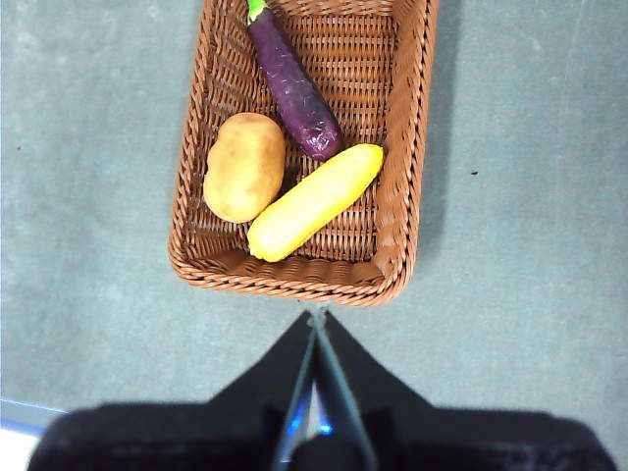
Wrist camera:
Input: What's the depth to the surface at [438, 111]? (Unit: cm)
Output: About 39 centimetres.
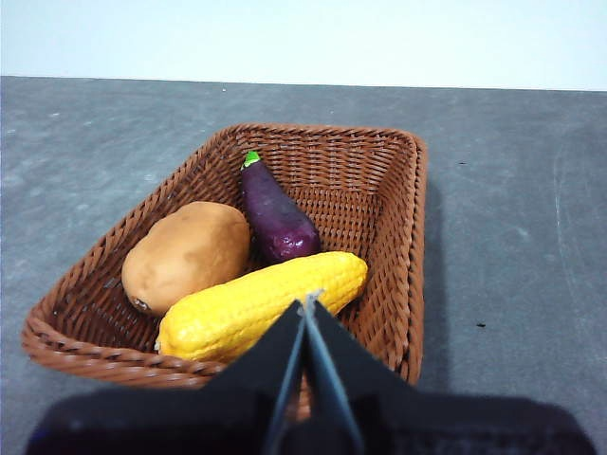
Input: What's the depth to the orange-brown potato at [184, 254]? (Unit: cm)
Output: About 24 centimetres.
